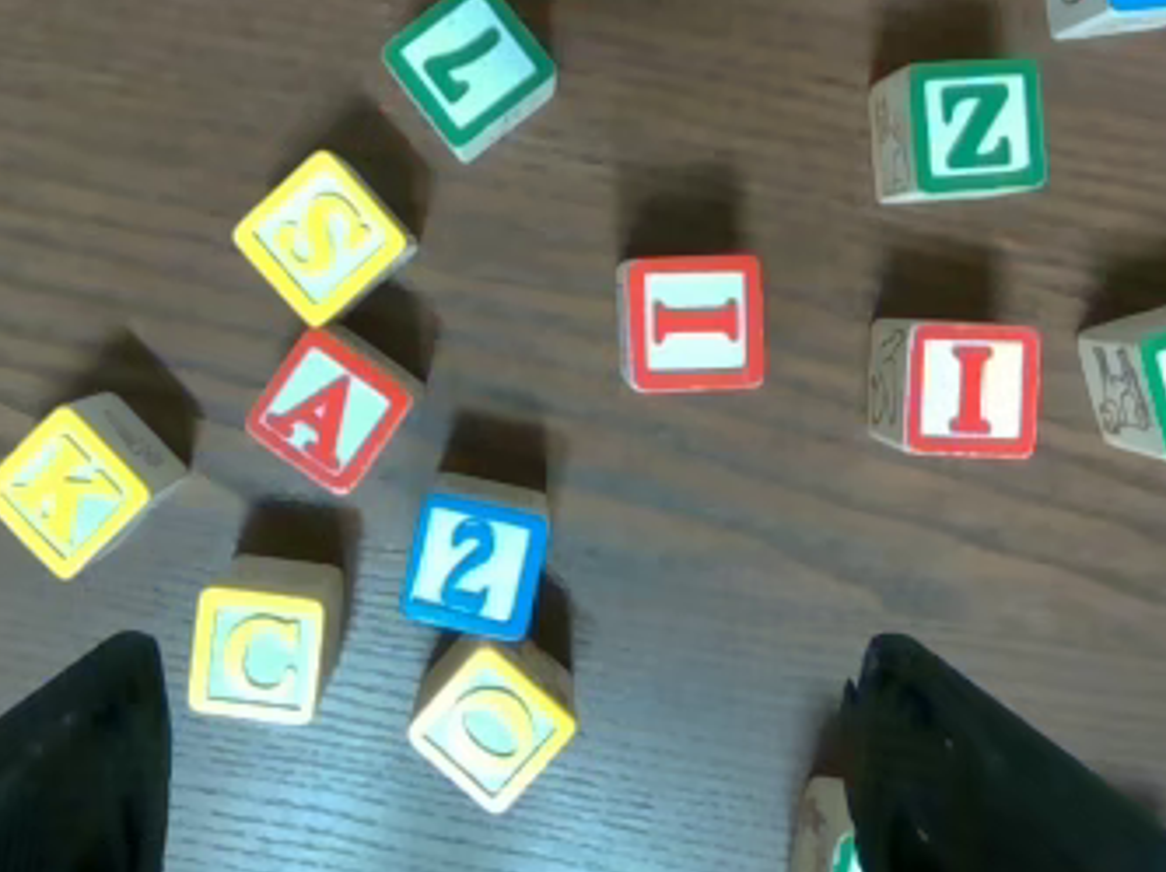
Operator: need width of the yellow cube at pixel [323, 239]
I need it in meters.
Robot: My estimate is 0.030 meters.
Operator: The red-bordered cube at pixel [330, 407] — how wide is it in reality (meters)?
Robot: Somewhere near 0.030 meters.
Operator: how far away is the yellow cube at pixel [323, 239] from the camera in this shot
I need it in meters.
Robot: That's 0.261 meters.
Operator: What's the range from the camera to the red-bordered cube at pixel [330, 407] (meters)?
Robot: Approximately 0.261 meters.
